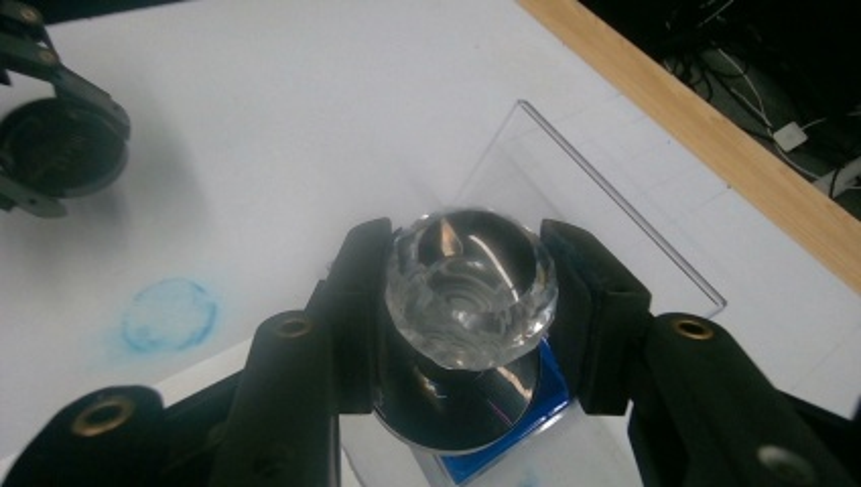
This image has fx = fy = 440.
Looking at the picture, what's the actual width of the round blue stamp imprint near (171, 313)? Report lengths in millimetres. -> 49 mm.
